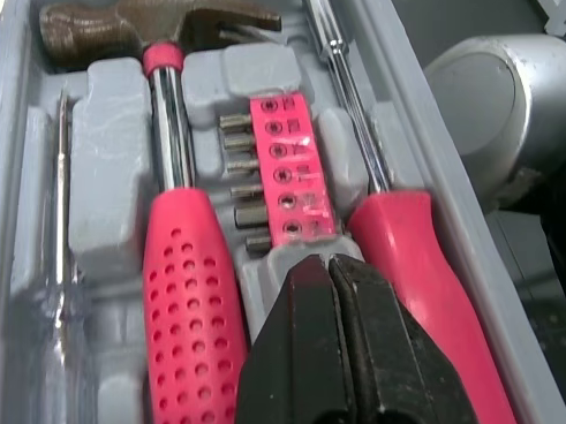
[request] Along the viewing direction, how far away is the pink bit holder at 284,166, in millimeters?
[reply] Roughly 118 millimeters.
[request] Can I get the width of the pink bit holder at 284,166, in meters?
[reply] Roughly 0.016 meters.
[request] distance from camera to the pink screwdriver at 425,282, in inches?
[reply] Roughly 3.9 inches.
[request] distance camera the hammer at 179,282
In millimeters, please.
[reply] Roughly 101 millimeters.
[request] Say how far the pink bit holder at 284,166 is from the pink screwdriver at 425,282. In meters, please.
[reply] Roughly 0.046 meters.
